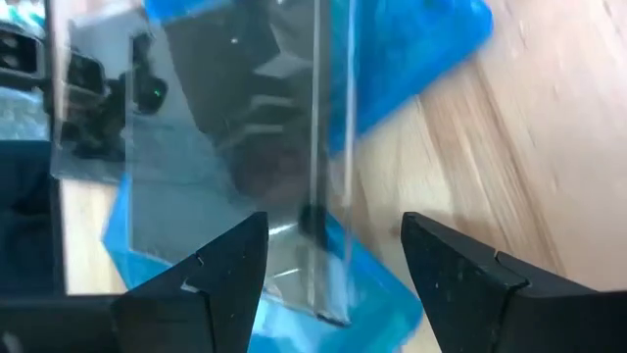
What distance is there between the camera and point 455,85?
11.6 cm

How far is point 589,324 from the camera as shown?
0.04 m

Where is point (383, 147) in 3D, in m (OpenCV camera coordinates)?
(0.029, -0.012, 0.129)

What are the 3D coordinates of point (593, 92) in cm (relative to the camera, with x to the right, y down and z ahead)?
(8.6, -2.6, 9.6)

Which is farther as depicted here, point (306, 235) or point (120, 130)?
point (120, 130)

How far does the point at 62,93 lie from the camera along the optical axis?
267mm

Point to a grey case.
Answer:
(216, 126)

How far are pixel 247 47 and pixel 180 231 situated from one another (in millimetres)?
97

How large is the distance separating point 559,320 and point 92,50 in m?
0.31

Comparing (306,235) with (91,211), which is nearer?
(306,235)

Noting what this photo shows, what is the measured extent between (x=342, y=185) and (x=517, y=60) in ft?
0.25

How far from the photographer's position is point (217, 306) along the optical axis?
6.1 cm

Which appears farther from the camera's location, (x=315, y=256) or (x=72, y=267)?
(x=72, y=267)

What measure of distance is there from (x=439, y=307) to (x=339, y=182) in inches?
2.46

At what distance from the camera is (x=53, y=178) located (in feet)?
0.89

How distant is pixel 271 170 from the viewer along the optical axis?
0.450 feet

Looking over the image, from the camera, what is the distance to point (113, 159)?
0.22 metres

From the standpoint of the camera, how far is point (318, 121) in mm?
129
